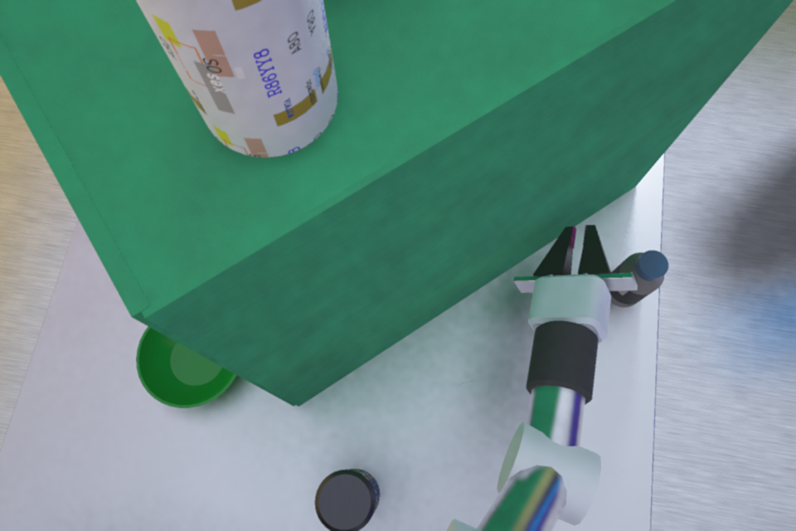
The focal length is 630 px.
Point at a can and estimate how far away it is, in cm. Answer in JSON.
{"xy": [347, 499], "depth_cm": 54.6}
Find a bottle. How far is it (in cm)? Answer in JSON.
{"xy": [645, 276], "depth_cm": 65.0}
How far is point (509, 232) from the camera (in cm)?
57.5
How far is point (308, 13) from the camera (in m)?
0.230
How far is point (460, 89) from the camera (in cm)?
31.3
